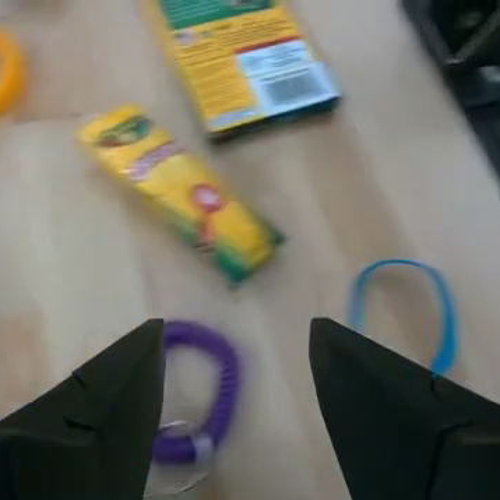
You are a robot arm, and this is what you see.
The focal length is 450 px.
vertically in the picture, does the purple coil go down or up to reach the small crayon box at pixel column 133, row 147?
Up
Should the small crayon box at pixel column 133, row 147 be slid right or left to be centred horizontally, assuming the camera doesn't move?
Right
